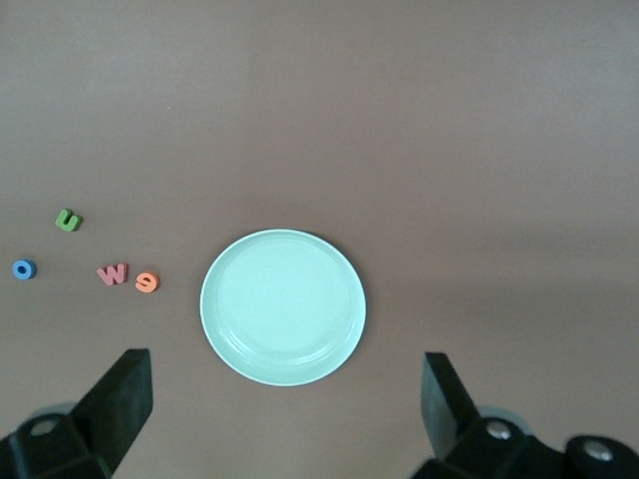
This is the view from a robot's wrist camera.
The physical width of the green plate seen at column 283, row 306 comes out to 20 centimeters.
